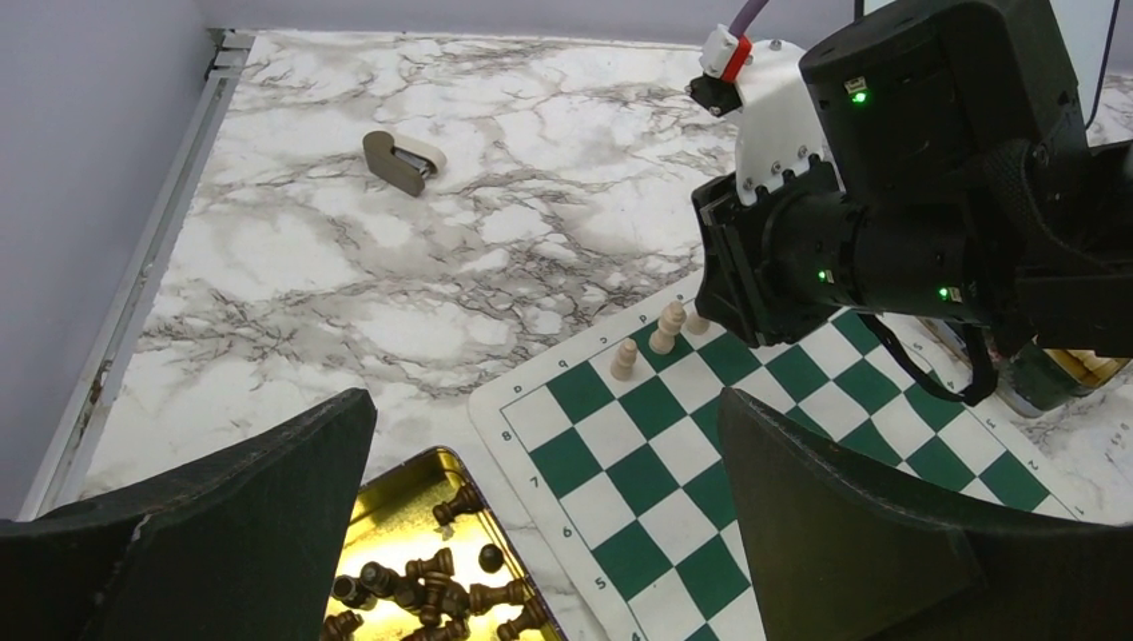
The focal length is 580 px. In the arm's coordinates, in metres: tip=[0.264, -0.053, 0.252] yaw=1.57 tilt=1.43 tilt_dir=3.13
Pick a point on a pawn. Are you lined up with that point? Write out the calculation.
Pawn: at (465, 504)
Where the gripper would land if it went straight down: (528, 565)
Gap right in the image ≈ -0.040 m
Gap up in the image ≈ 0.033 m
Image right, in the arm's axes = (cos(yaw), sin(yaw)) = (cos(1.57), sin(1.57)) = (0.001, 1.000)
Image up, in the arm's axes = (-sin(yaw), cos(yaw)) = (-1.000, 0.001)
Move = gap right × image right + gap up × image up = -0.040 × (0.001, 1.000) + 0.033 × (-1.000, 0.001) = (-0.033, -0.040) m
New position = tip + move = (0.264, -0.053) + (-0.033, -0.040) = (0.231, -0.093) m
Length of the move = √((-0.033)² + (-0.040)²) = 0.052 m
Lined up (within 0.02 m)? 0.052 ≥ 0.02, so no
